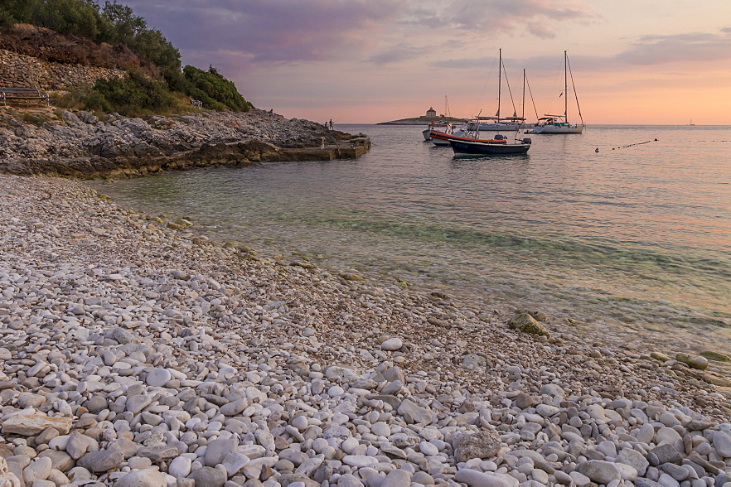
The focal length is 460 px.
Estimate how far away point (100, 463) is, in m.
3.239
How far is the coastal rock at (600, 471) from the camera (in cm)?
369.9
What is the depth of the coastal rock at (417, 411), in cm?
445.7
